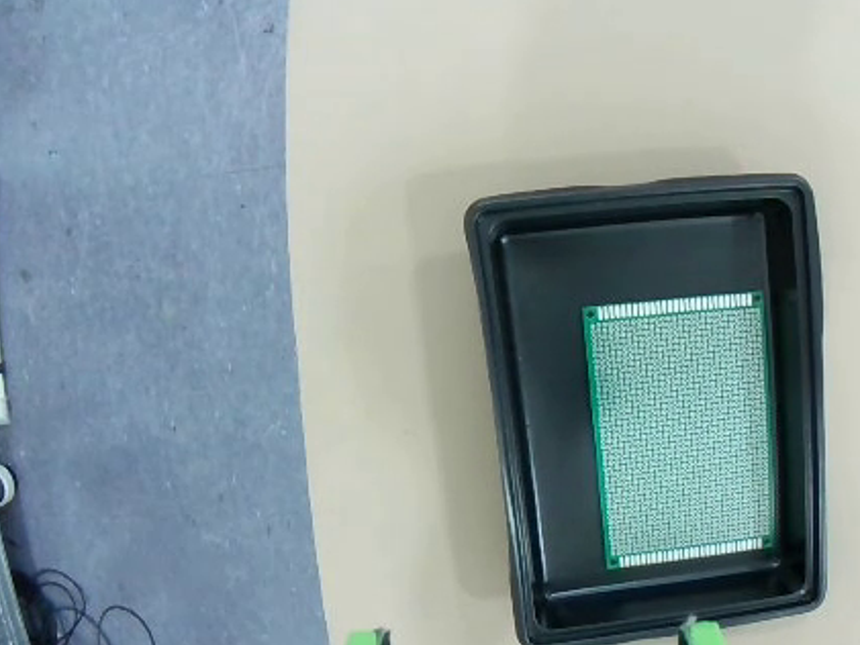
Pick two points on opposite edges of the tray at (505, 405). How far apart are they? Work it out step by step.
Real size: about 13.4 cm
Opposite edges: (498, 426), (822, 386)
Size in pixels = sqrt((822 - 498)^2 + (426 - 386)^2) = 326 px
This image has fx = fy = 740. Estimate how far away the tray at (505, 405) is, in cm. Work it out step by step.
Distance from the camera = focal length * real size / size in pixels = 740 * 13.4 / 326 = 30.4 cm
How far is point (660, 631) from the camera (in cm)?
31.7
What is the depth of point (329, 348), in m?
0.31
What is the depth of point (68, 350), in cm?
115.2
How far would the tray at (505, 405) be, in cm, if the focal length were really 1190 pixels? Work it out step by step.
Distance from the camera = focal length * real size / size in pixels = 1190 * 13.4 / 326 = 48.9 cm
